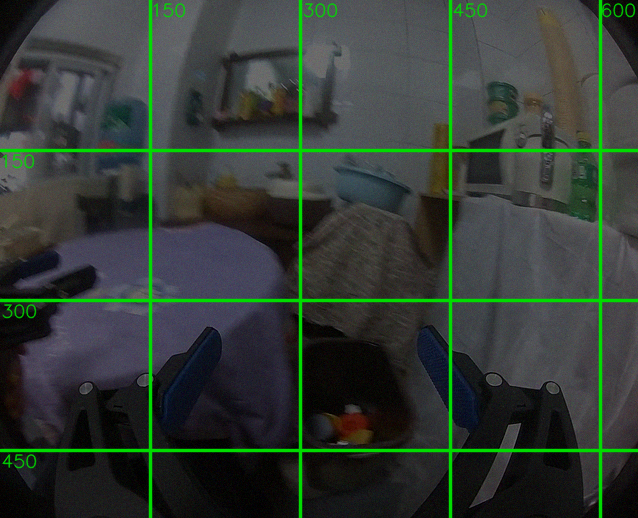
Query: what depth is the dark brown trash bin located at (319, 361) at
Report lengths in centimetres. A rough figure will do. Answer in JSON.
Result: {"value_cm": 56}
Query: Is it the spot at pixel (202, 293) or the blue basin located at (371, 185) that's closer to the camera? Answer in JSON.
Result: {"value": "spot at pixel (202, 293)"}
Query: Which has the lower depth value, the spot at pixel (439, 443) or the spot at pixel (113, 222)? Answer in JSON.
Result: {"value": "spot at pixel (439, 443)"}
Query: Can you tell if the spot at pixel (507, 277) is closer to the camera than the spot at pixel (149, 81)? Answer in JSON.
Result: {"value": true}
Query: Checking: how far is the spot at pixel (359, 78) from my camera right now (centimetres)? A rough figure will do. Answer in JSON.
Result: {"value_cm": 111}
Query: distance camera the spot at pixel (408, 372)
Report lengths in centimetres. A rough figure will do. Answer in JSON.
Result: {"value_cm": 98}
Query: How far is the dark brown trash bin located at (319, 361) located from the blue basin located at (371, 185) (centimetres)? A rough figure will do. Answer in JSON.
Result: {"value_cm": 67}
